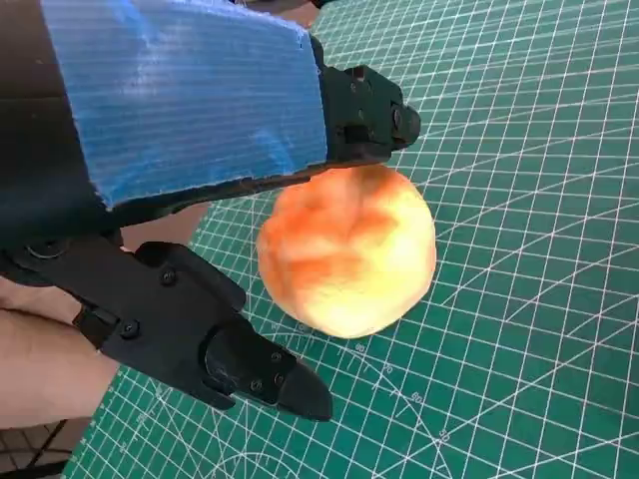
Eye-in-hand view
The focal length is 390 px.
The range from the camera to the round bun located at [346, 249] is 0.143 meters.
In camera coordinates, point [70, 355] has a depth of 0.641 meters.
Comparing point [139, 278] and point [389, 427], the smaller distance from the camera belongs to point [139, 278].
